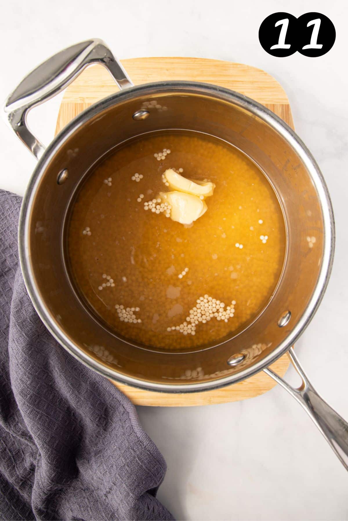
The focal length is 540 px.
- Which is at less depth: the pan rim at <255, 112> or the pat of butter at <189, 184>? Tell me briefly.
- The pan rim is in front.
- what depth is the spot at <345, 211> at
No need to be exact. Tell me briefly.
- Estimated at 415 mm.
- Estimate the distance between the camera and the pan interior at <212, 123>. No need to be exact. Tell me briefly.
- The depth is 362 mm.
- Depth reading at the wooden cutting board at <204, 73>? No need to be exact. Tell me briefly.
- The depth is 372 mm.
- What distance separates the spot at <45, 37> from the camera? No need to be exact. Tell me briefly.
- Depth: 423 mm.
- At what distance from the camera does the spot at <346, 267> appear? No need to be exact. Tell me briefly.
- Somewhere near 415 mm.
